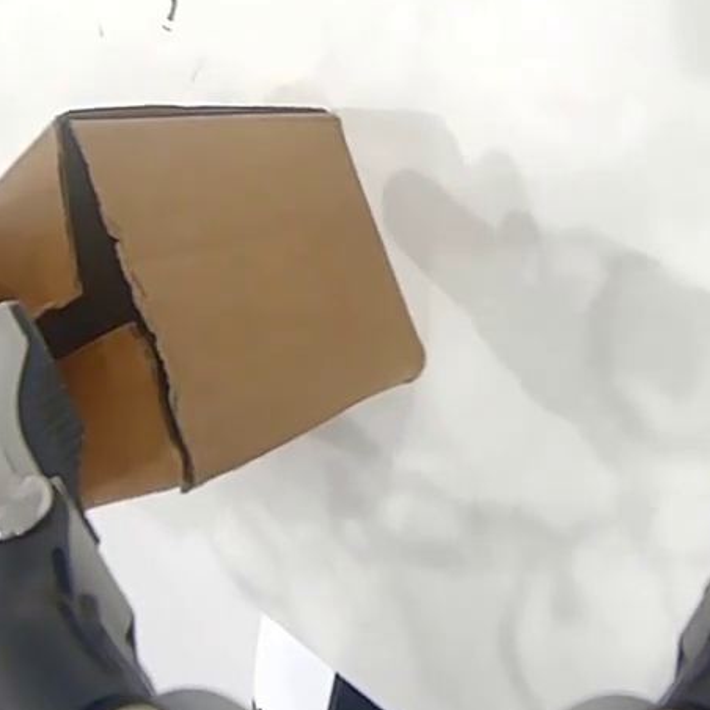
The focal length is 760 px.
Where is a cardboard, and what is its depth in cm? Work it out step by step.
Pixel: (200, 267)
Opposite edges: (56, 123), (130, 497)
Size in pixels = √((130 − 56)² + (497 − 123)²) = 381 px
Physical size ≈ 7.7 cm
Depth = focal length × physical size / size in pixels = 760 × 7.7 / 381 = 15.4 cm
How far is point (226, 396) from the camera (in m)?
0.162
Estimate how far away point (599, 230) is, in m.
0.175
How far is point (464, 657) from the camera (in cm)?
22.5
